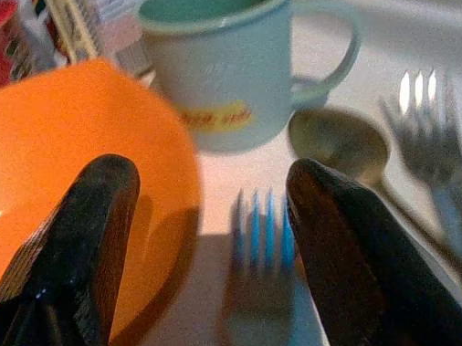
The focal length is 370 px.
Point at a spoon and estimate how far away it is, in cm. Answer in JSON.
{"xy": [339, 139], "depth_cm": 19.3}
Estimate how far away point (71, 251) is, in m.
0.064
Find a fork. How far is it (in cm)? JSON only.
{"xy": [260, 225], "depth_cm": 16.6}
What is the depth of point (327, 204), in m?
0.078
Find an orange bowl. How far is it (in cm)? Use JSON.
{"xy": [23, 198], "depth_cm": 20.2}
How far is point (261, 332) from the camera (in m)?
0.133
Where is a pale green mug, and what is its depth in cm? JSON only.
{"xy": [224, 60], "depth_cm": 17.1}
